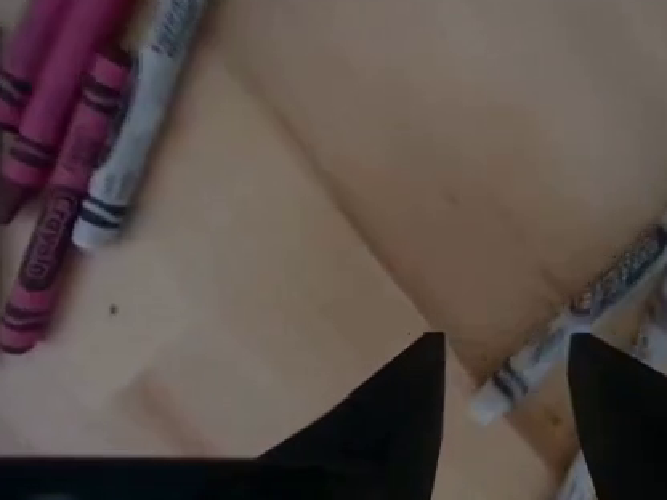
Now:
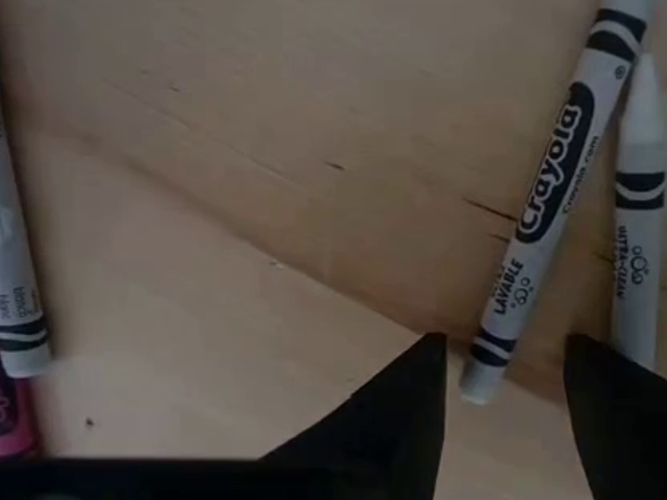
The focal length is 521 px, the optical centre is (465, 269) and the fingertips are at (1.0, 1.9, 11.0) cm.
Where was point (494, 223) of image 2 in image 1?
[552, 294]
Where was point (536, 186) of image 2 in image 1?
[602, 282]
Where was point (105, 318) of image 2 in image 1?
[182, 228]
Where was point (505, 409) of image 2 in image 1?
[498, 443]
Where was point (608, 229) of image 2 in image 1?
[633, 332]
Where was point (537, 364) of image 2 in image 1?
[536, 414]
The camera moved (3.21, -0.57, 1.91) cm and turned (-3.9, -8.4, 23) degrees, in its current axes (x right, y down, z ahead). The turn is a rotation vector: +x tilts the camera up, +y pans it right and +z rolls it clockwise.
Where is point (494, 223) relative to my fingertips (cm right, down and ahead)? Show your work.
Match in image 1: (552, 294)
Lens distortion: small
With the camera's turn undone = (552, 294) rotated by (3.9, 8.4, -23) degrees = (627, 207)
Disparity in x = 627 - 494 = 133 px
Pixels from centre = 627 - 465 = 162 px
Depth = (focal length * move right - pixels from centre * move ahead) / disparity = (521 * 3.21 - 162 * 1.91) / 133 = (1672.41 - 309.42) / 133 = 1362.99 / 133 = 10.2 cm
Right of the camera = (x - centre x) * depth / focal length = (494 - 465) * 10.2 / 521 = 0.6 cm
Down from the camera = (y - centre y) * depth / focal length = (223 - 269) * 10.2 / 521 = -0.9 cm
From the fingertips = (right, down, depth) - fingertips = (0.6, -0.9, 10.2) - (1.0, 1.9, 11.0) = (-0.4, -2.8, -0.8) cm
Would the fingertips close on that exact spot? no
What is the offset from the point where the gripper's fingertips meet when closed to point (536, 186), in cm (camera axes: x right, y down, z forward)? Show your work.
Match in image 1: (602, 282)
Lens distortion: small
With the camera's turn undone = (602, 282) rotated by (3.9, 8.4, -23) degrees = (673, 174)
Disparity in x = 673 - 536 = 137 px
Pixels from centre = 673 - 465 = 208 px
Depth = (focal length * move right - pixels from centre * move ahead) / disparity = (521 * 3.21 - 208 * 1.91) / 137 = (1672.41 - 397.28) / 137 = 1275.13 / 137 = 9.3 cm
Right of the camera = (x - centre x) * depth / focal length = (536 - 465) * 9.3 / 521 = 1.3 cm
Down from the camera = (y - centre y) * depth / focal length = (186 - 269) * 9.3 / 521 = -1.5 cm
From the fingertips = (right, down, depth) - fingertips = (1.3, -1.5, 9.3) - (1.0, 1.9, 11.0) = (0.3, -3.4, -1.7) cm
Would the fingertips close on that exact spot? no
